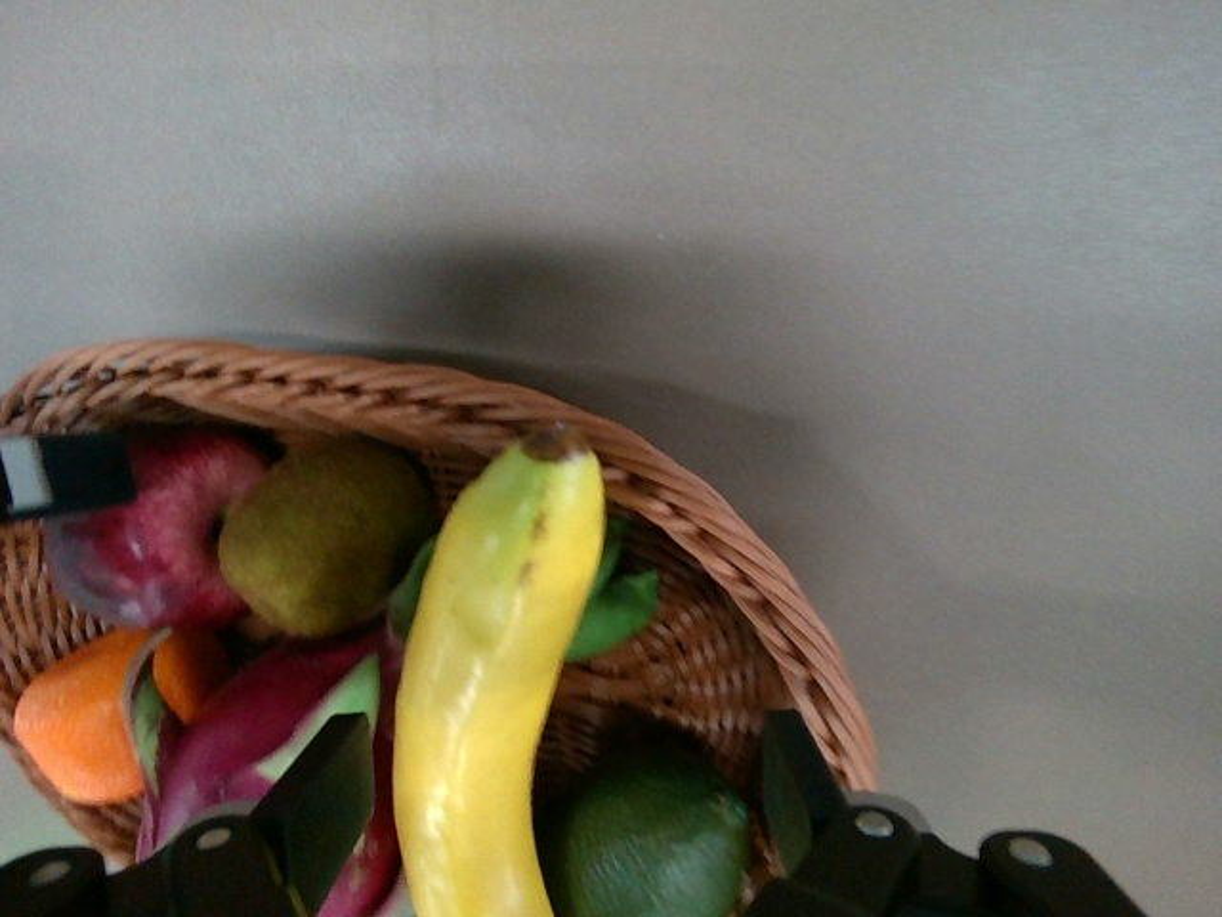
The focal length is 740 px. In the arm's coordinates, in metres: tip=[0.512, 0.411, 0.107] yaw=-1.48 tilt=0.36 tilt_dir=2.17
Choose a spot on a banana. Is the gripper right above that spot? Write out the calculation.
Banana: pixel (493, 679)
Going straight down, the gripper lands at: (653, 585)
Error right in the image ≈ -0.023 m
Error up in the image ≈ 0.002 m
Image right, in the arm's axes = (cos(yaw), sin(yaw)) = (cos(-1.48), sin(-1.48)) = (0.091, -0.996)
Image up, in the arm's axes = (-sin(yaw), cos(yaw)) = (0.996, 0.091)
Move = error right × image right + error up × image up = -0.023 × (0.091, -0.996) + 0.002 × (0.996, 0.091) = (0.000, 0.023) m
Goal = tip + move = (0.512, 0.411) + (0.000, 0.023) = (0.512, 0.434) m
Distance to move = √(0.000² + 0.023²) = 0.023 m
Lined up (within 0.02 m)? 0.023 ≥ 0.02, so no
